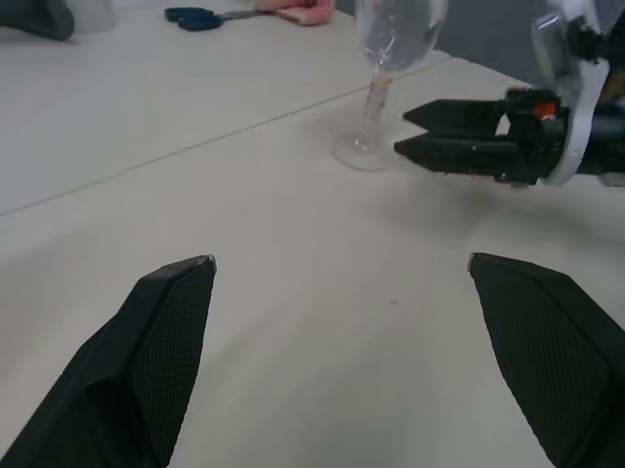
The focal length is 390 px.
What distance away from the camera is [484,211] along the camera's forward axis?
0.34 metres

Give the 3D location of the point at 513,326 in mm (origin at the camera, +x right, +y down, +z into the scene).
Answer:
(41, 19, 82)

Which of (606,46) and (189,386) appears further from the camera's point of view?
(606,46)

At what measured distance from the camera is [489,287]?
0.301 ft

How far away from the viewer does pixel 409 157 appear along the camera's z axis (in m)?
0.27

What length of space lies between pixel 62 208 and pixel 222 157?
129 millimetres

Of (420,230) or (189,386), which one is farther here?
(420,230)

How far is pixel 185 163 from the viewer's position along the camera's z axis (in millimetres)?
324

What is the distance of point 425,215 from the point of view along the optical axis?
319 millimetres

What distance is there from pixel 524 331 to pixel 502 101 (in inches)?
9.96

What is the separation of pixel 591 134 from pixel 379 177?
0.522 feet

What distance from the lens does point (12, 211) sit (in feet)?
0.85

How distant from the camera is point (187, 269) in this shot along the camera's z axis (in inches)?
3.36

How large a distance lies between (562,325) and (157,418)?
2.81 inches

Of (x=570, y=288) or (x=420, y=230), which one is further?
(x=420, y=230)

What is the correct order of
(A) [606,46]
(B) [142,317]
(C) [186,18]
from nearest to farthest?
1. (B) [142,317]
2. (A) [606,46]
3. (C) [186,18]

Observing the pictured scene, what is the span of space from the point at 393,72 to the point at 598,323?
28.9 centimetres

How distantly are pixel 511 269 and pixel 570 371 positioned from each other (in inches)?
0.92

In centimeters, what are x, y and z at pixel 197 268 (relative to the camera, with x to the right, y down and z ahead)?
(-2.8, 0.8, 9.0)

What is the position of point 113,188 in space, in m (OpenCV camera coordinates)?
(-0.153, -0.035, 0.287)

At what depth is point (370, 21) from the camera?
0.29 m

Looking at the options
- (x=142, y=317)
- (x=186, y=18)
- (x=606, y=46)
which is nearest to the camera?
(x=142, y=317)

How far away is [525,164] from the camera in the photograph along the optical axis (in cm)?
25.4
